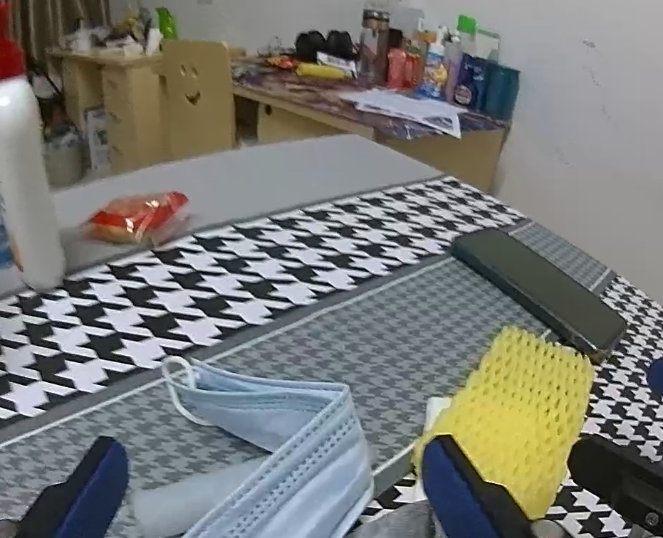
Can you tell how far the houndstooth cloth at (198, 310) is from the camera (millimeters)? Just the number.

262

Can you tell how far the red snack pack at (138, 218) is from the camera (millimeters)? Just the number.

310

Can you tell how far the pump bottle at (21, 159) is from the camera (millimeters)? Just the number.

207

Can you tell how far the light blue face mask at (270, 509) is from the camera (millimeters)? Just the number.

115

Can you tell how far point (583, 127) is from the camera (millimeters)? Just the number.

930

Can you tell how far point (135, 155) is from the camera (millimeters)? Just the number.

1651

